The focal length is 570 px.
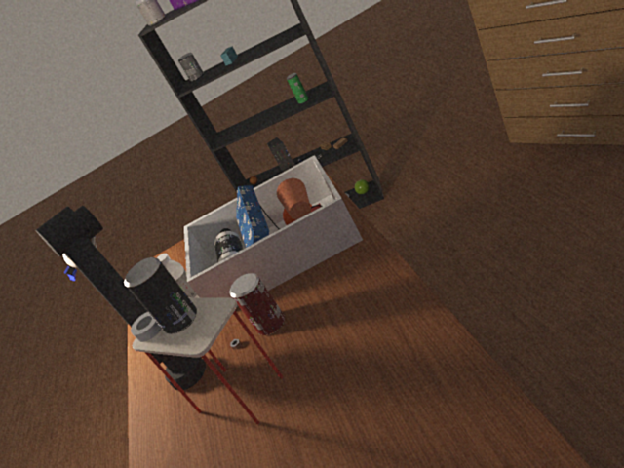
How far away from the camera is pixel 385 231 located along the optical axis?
2637mm

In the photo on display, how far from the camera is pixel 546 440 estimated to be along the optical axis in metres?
0.75

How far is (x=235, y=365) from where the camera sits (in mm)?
1135

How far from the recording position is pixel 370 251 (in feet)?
4.04

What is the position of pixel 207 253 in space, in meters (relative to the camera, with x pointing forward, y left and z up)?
(1.490, 0.277, -0.050)

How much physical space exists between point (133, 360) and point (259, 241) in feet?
1.37

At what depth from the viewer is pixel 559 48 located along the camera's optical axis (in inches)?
88.78

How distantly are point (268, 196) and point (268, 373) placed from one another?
52.4 centimetres

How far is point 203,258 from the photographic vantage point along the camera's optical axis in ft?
4.69

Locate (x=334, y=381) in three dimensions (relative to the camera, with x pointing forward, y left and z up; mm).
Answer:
(988, -39, -256)

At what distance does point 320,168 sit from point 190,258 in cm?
37.6

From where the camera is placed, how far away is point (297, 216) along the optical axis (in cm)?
128.2

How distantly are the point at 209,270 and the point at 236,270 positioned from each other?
0.06 m

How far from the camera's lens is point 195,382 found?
113.7 centimetres

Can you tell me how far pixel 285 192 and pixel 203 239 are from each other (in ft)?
0.98

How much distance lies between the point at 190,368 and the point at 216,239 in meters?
0.36

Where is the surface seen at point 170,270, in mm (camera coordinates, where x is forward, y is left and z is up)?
(1323, 333, -86)

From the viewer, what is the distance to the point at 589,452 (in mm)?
1498
